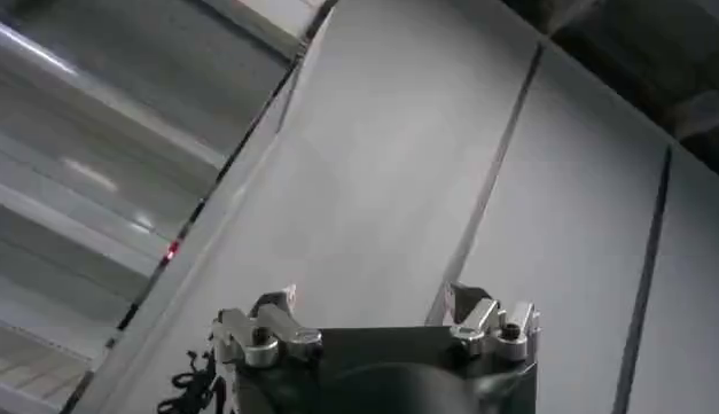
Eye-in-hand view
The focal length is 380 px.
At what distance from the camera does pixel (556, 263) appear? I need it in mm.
2056mm

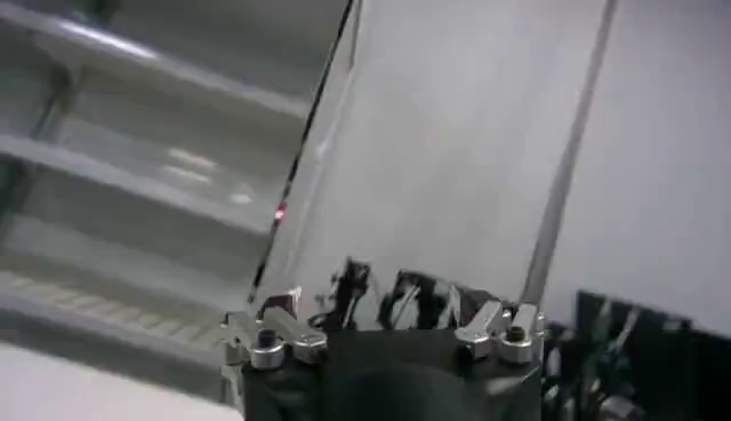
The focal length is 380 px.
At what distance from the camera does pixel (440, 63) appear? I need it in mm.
1672mm

